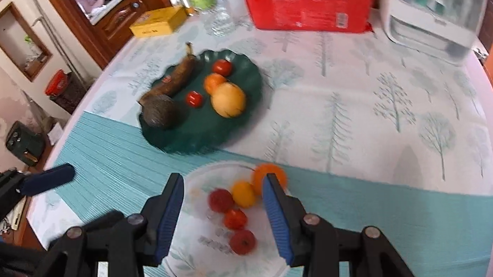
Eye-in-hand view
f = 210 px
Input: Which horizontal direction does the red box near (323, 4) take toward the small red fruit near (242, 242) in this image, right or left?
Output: left
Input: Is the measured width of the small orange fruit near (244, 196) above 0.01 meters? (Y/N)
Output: Y
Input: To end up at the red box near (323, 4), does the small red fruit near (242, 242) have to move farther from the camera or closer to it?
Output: farther
